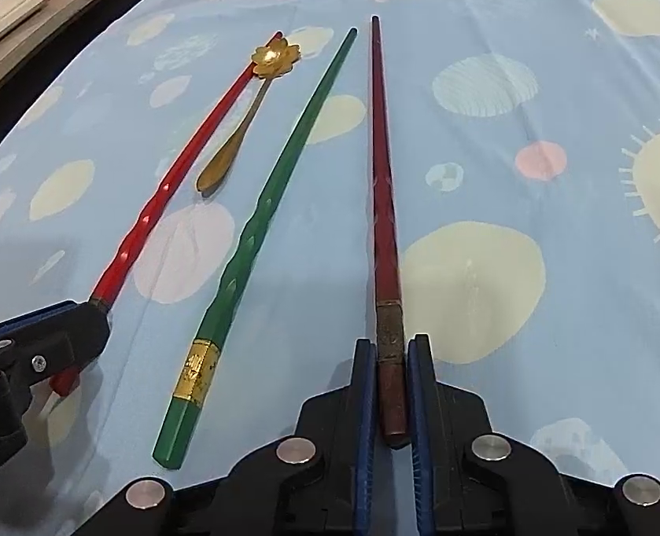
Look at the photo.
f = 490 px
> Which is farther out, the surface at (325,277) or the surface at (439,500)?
surface at (325,277)
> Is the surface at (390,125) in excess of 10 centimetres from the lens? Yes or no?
Yes.
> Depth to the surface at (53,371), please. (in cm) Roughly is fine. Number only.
14
